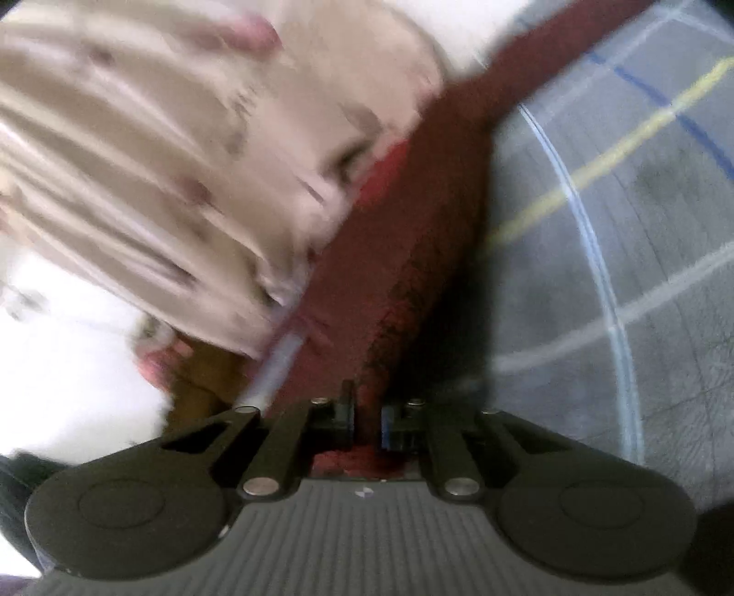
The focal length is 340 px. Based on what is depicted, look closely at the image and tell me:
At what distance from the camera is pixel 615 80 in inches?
6.77

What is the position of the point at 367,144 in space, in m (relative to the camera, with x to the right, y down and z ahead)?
(0.004, -0.309, 0.598)

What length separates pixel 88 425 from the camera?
1.315 m

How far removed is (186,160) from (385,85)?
0.498 meters

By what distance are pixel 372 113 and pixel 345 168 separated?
5.02 inches

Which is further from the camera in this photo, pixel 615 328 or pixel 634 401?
pixel 615 328

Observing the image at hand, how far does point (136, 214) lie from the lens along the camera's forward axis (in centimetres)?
78.6

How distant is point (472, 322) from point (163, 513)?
231 millimetres

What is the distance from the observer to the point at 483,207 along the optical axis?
11.17 inches

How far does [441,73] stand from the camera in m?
0.465

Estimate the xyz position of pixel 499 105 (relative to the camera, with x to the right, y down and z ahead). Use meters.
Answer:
(0.152, -0.227, 0.314)

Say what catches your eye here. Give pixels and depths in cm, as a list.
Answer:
- bedsheet (619, 229): 15.1 cm

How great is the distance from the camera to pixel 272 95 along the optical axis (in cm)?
49.7

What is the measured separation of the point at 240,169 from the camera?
72.3 centimetres

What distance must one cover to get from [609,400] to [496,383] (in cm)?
8.0

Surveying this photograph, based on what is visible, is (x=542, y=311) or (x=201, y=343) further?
(x=201, y=343)

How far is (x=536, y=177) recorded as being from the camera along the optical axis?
0.769 ft

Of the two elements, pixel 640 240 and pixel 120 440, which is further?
pixel 120 440
